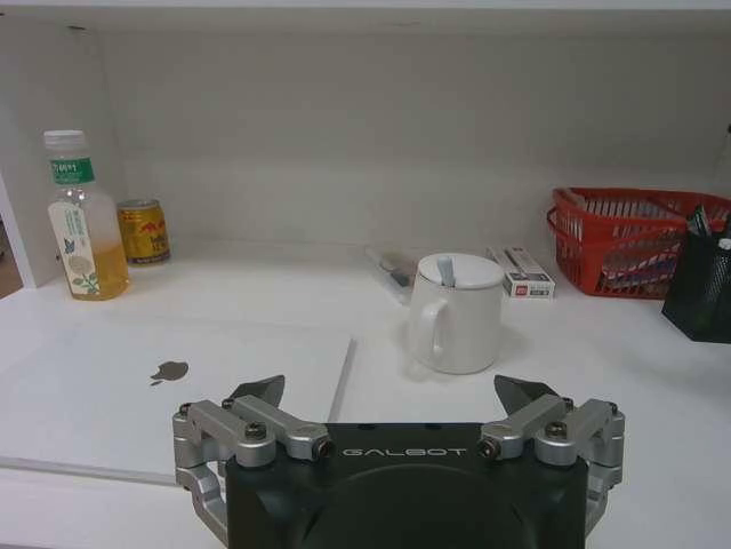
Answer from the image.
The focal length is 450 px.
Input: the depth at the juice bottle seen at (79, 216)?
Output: Approx. 52.3 cm.
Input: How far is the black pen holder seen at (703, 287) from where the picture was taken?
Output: Approx. 49.9 cm.
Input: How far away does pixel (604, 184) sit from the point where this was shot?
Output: Approx. 71.2 cm.
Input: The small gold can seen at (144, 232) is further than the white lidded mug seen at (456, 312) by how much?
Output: Approx. 24.0 cm.
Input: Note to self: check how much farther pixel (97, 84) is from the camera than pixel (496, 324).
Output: Approx. 25.4 cm.
